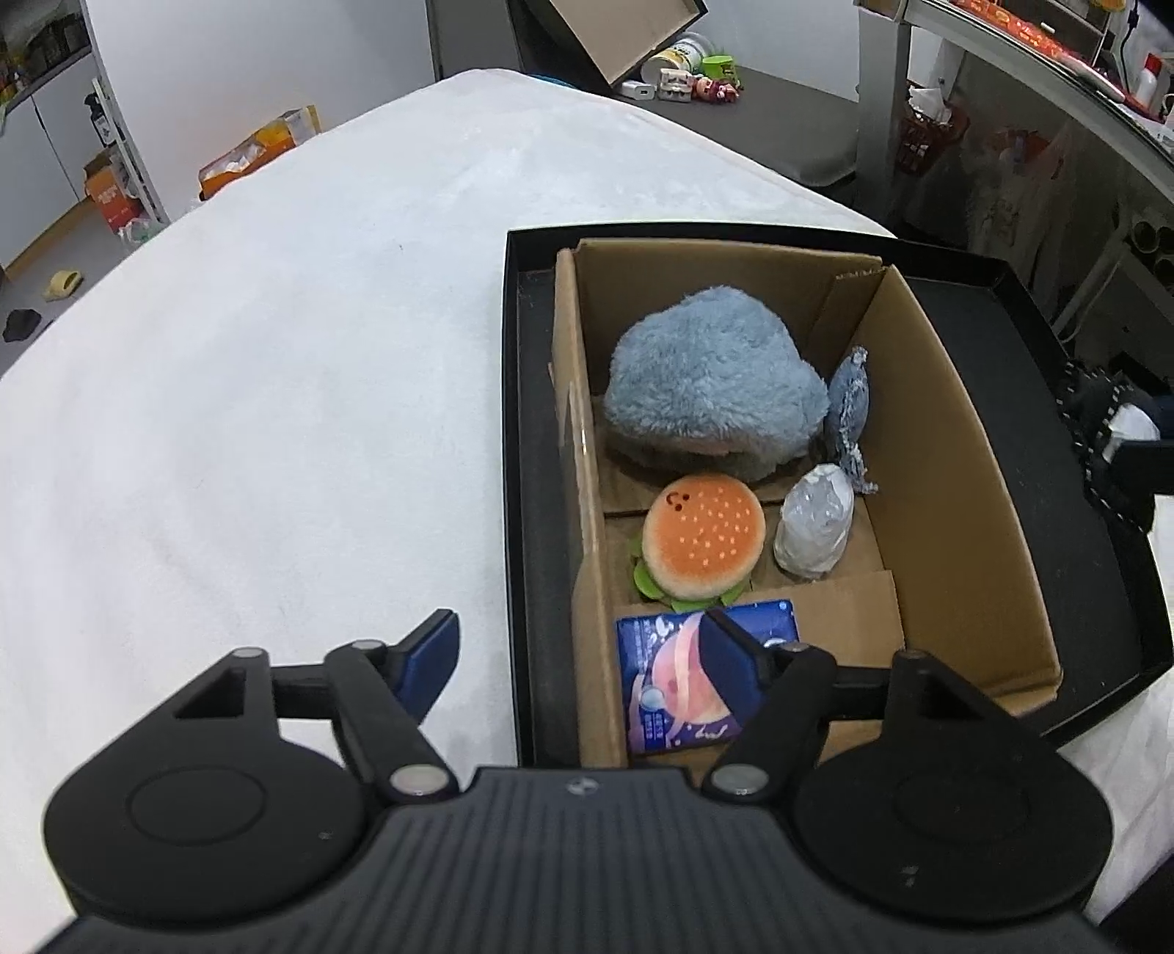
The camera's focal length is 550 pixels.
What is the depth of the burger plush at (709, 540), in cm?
23.1
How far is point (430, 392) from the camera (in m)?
0.30
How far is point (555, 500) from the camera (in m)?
0.26
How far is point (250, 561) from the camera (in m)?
0.25
